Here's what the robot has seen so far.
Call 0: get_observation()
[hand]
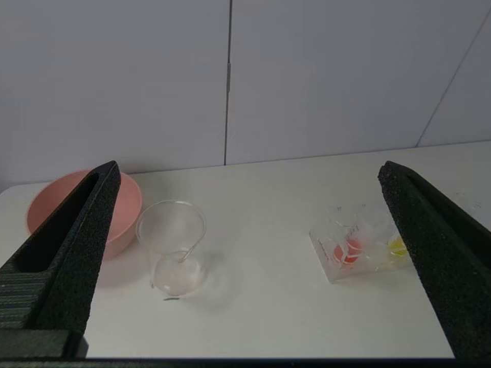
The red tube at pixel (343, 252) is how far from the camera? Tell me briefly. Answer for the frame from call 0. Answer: Maybe 427 millimeters.
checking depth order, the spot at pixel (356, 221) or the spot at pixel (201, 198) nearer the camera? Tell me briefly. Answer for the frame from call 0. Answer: I'd say the spot at pixel (356, 221).
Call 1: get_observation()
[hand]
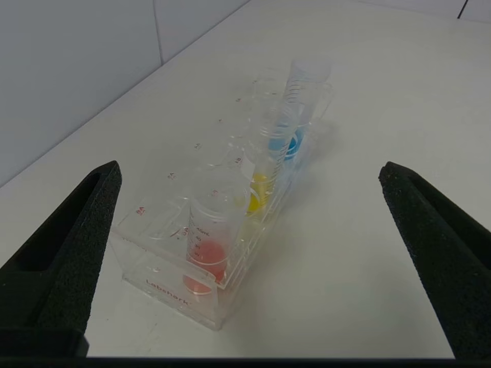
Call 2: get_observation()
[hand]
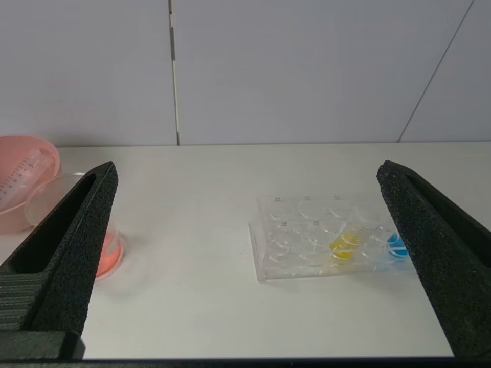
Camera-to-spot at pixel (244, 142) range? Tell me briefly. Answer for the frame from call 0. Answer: Maybe 590 millimeters.
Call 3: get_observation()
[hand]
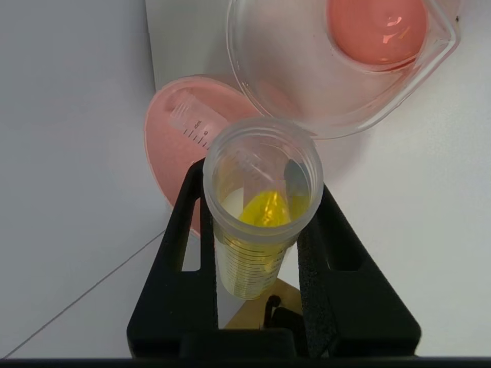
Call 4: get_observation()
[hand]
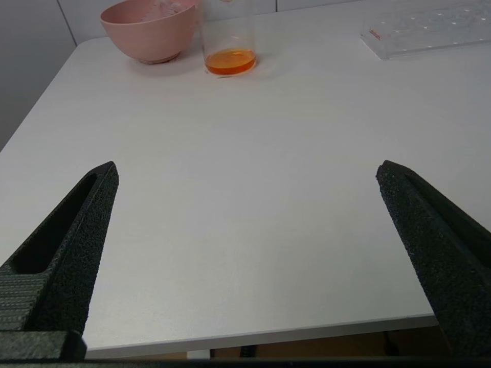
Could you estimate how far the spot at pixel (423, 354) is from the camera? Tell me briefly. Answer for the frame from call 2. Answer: Approximately 363 millimeters.
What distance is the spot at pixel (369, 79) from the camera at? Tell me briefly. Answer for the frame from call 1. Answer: 489 millimeters from the camera.
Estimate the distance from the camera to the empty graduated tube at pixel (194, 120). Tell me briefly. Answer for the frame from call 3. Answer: 248 millimeters, roughly.
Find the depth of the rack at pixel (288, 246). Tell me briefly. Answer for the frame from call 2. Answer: 393 millimeters.
